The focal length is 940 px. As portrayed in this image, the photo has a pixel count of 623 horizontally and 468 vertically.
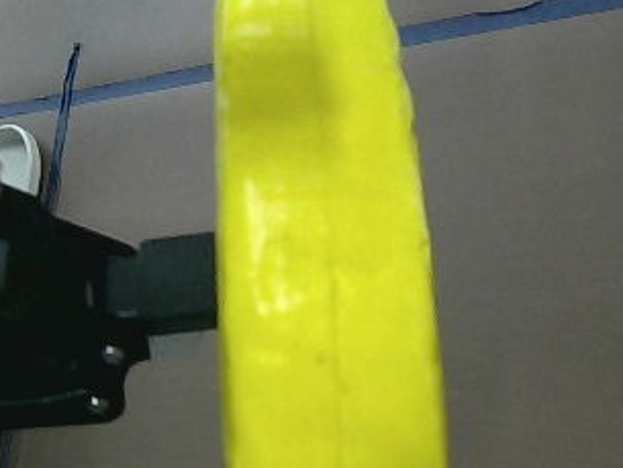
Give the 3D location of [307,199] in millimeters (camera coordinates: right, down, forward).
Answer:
(-1, -5, 126)

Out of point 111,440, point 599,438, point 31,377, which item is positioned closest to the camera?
point 31,377

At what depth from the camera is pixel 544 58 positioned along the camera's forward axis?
1.281 ft

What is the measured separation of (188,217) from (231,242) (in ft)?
1.23

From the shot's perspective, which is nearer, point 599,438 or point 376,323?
point 376,323

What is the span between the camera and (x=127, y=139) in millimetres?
542

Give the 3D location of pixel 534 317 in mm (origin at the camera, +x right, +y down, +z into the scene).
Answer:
(85, 32, 370)

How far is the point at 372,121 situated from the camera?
0.13 metres

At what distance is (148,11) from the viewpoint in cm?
55.7

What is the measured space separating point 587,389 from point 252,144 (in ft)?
0.84

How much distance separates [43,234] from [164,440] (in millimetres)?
292

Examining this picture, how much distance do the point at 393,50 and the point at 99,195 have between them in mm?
434

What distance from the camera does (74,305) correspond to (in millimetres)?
200

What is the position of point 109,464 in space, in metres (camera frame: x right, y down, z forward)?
(-0.107, 0.122, 0.495)

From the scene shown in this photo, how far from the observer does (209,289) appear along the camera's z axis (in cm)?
20.3

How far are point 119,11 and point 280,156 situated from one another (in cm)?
47.7

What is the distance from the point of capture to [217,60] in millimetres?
139

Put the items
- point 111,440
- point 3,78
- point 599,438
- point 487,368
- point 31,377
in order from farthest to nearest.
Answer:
point 3,78 > point 111,440 > point 487,368 > point 599,438 > point 31,377

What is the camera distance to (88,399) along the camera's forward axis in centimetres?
20.5

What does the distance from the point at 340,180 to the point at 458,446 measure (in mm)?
273

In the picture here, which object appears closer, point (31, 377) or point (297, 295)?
point (297, 295)

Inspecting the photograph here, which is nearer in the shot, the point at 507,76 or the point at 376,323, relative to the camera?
the point at 376,323

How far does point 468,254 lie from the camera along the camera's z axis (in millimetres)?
393
